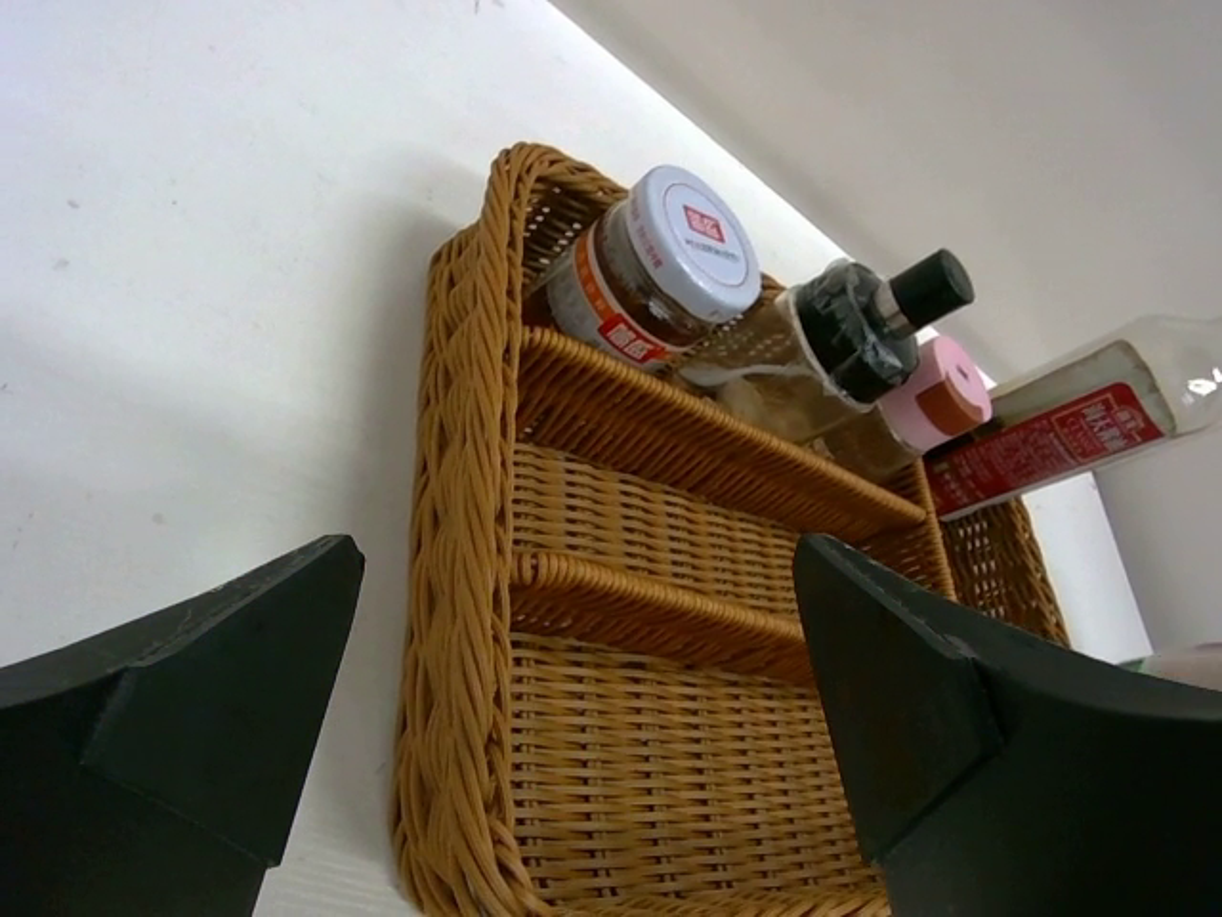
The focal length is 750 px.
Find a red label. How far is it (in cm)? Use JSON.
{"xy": [1100, 425], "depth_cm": 37.7}
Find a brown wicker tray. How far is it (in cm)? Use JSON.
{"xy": [617, 749], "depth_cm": 27.3}
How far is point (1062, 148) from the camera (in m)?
0.57
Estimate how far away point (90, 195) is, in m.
0.24
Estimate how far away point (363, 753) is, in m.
0.23
